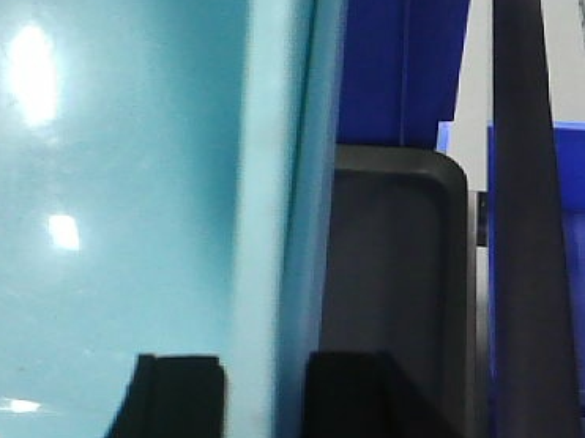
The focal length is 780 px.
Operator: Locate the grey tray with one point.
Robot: (393, 251)
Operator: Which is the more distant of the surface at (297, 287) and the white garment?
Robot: The camera can't see the white garment from here.
